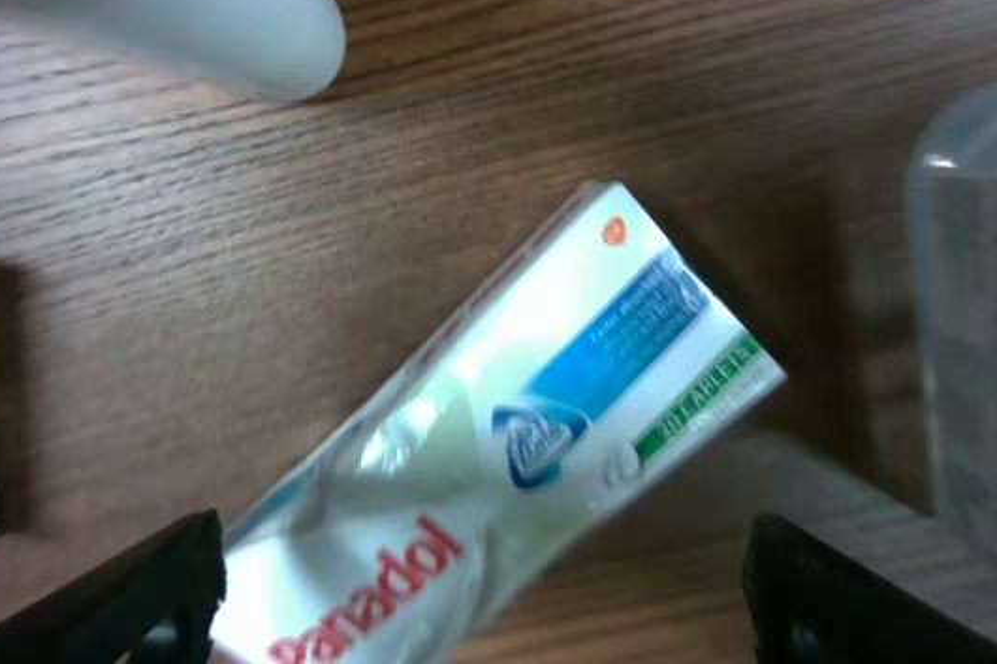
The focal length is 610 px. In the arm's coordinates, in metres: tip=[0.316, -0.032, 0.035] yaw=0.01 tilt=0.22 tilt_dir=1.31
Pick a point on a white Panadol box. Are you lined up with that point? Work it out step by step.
White Panadol box: at (582, 375)
Where the gripper would land: (481, 484)
Gap right in the picture: about 0.018 m
Gap up in the picture: about 0.021 m
Picture right, in the arm's axes = (cos(yaw), sin(yaw)) = (cos(0.01), sin(0.01)) = (1.000, 0.010)
Picture up, in the arm's axes = (-sin(yaw), cos(yaw)) = (-0.010, 1.000)
Move = gap right * picture right + gap up * picture up = 0.018 * (1.000, 0.010) + 0.021 * (-0.010, 1.000) = (0.018, 0.021) m
Goal = tip + move = (0.316, -0.032) + (0.018, 0.021) = (0.334, -0.011) m
Distance to move = sqrt(0.018^2 + 0.021^2) = 0.028 m
Lined up (within 0.02 m)? 0.028 >= 0.02, so no
